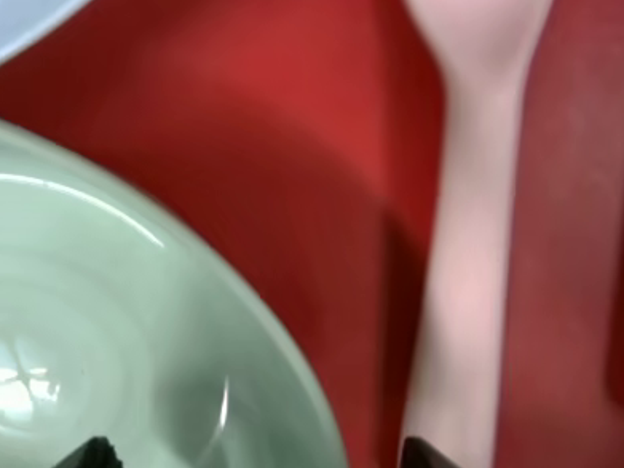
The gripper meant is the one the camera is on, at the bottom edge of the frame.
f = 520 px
Is the red serving tray at (x=248, y=98) beyond where the jaws end up after a 6 cm advance along their pointing direction? Answer yes or no.
No

alignment move for the red serving tray at (x=248, y=98), in centimeters? No need to be exact. Count right and down as positive.
(0, -6)

